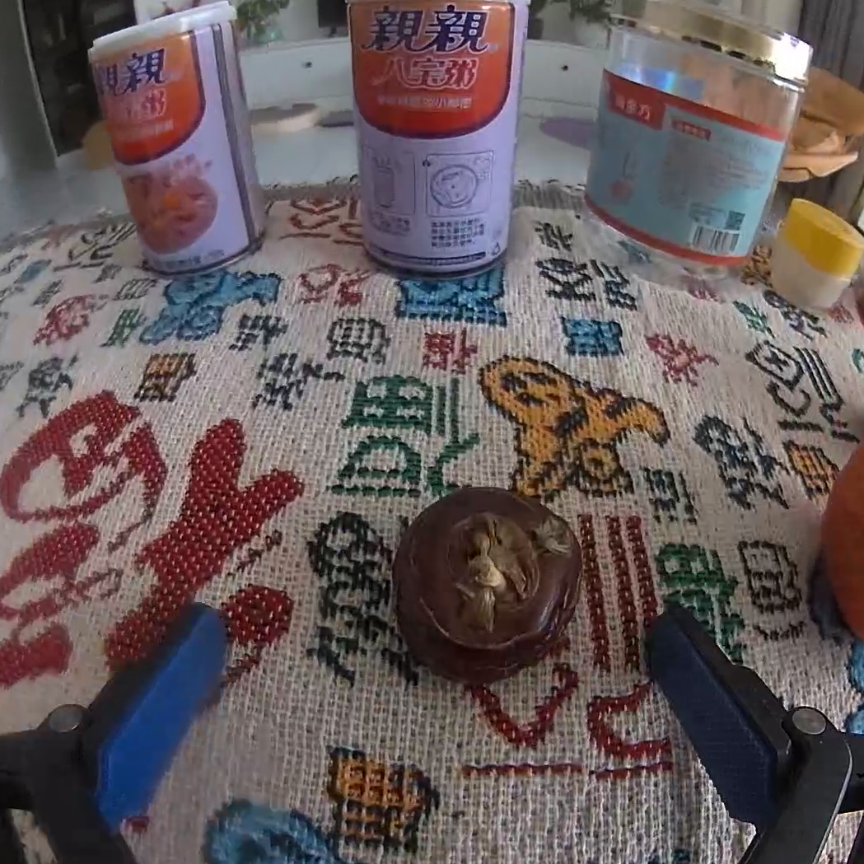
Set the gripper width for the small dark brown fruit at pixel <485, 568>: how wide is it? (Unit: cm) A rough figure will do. 4 centimetres
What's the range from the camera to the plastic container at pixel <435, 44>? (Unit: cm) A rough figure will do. 12 centimetres
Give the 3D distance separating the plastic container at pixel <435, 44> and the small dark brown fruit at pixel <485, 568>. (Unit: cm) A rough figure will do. 15 centimetres
